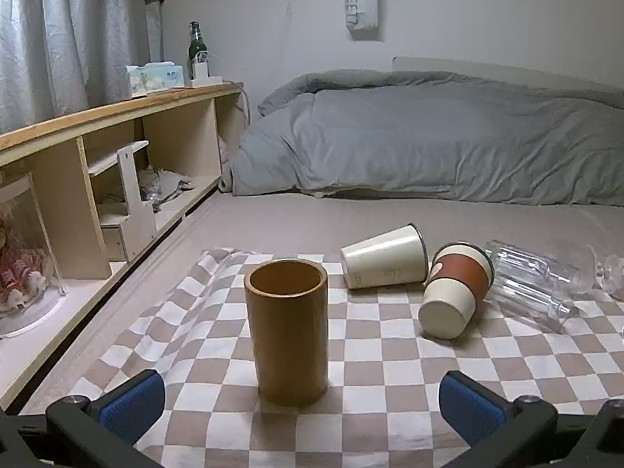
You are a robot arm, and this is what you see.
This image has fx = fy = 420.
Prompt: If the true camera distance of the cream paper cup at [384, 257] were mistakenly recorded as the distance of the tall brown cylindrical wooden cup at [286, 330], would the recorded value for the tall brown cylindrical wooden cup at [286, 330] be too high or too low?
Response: too high

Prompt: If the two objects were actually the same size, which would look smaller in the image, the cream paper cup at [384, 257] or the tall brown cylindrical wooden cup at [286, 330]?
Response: the cream paper cup

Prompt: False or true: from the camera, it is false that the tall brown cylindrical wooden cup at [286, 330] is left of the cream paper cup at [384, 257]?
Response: false

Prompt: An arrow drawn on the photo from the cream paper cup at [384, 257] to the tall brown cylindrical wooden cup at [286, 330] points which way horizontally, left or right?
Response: left

